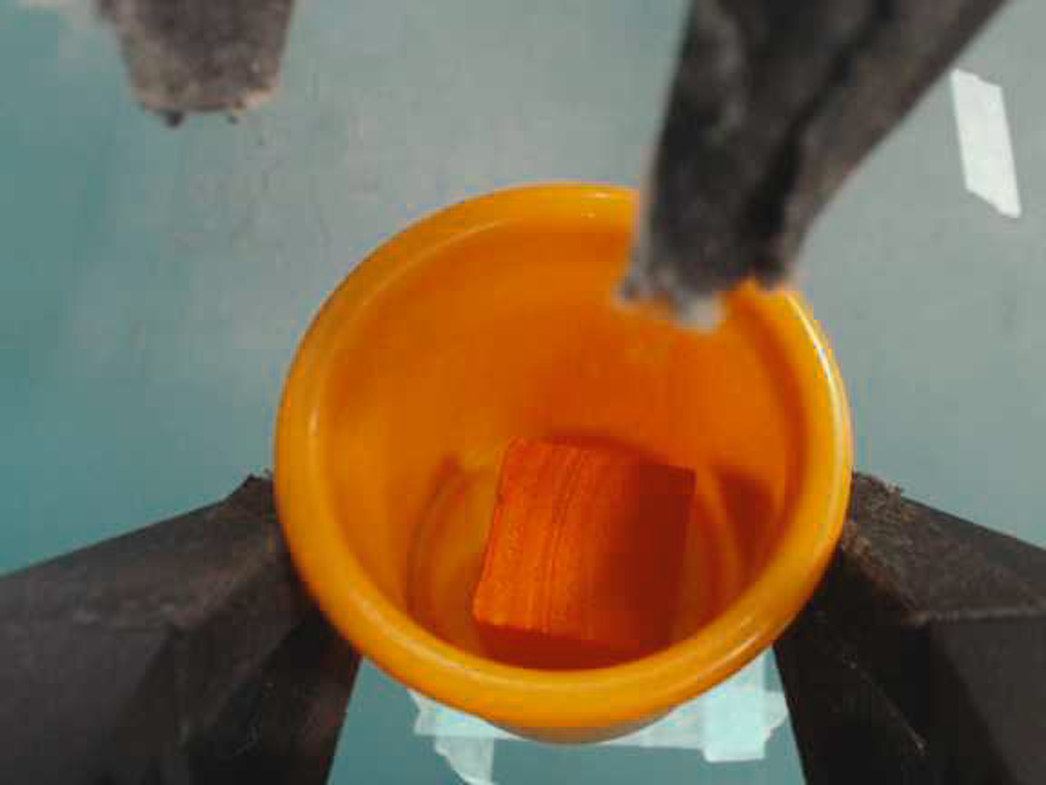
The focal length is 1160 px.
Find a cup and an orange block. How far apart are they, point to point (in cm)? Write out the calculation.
Cup: pixel (391, 384), depth ≈ 13.0 cm
Orange block: pixel (582, 547), depth ≈ 13.5 cm
Gap in the image plane ≈ 2.9 cm
Depth gap = 13.5 - 13.0 = 0.5 cm
Total distance = √(gap in the image plane² + depth gap²) = √(2.9² + 0.5²) = 2.9 cm
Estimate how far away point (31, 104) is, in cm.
29.8
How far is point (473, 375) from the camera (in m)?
0.14
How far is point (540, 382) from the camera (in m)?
0.15
